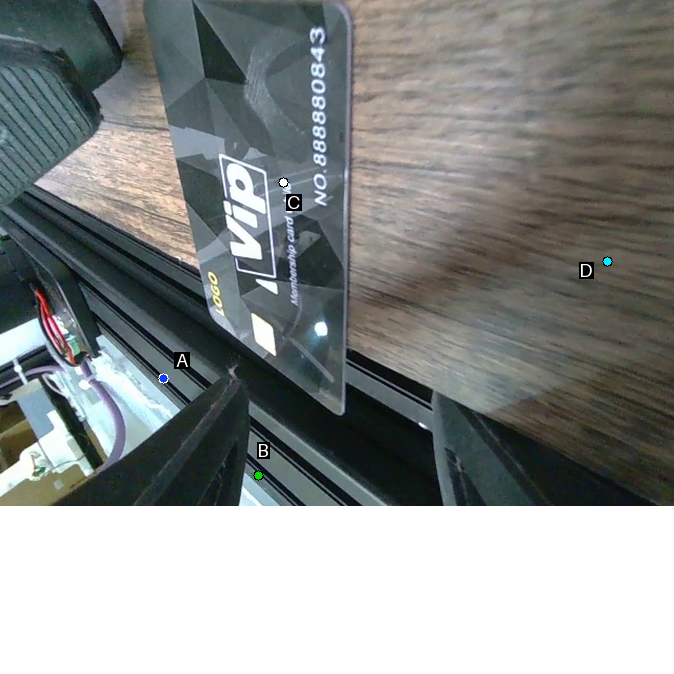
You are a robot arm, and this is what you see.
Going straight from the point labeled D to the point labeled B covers 16 cm.
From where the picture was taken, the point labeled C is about 8 cm away.
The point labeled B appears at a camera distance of 16 cm.
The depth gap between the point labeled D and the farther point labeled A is 17 cm.
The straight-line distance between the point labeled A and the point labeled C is 17 cm.
